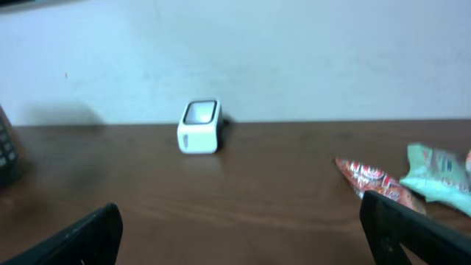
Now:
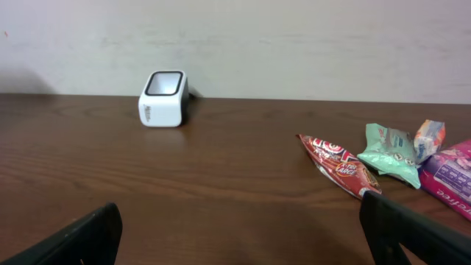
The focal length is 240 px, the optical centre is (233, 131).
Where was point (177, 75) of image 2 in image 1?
[212, 104]
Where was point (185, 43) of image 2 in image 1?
[218, 73]
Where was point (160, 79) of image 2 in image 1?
[196, 108]
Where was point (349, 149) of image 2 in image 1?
[391, 173]
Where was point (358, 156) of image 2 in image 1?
[401, 182]
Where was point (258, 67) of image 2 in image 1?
[290, 91]
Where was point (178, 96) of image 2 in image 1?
[213, 123]
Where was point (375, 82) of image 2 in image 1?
[415, 100]
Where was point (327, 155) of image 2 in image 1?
[366, 181]
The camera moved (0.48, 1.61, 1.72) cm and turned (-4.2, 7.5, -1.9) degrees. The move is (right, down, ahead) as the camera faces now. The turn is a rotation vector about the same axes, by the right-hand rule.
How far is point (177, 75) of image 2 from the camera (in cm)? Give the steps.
In image 1: (212, 104)
Lens distortion: small
With the camera's turn undone = (212, 104) rotated by (4.2, -7.5, 1.9) degrees = (181, 84)
Disparity in y = 84 − 75 = 9 px, too small to triangulate
Depth by eye ≈ 52.6 cm
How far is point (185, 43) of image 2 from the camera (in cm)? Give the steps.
In image 1: (218, 73)
Lens distortion: small
With the camera's turn undone = (218, 73) rotated by (4.2, -7.5, 1.9) degrees = (188, 52)
Disparity in y = 52 − 43 = 9 px, too small to triangulate
Depth by eye ≈ 56.8 cm
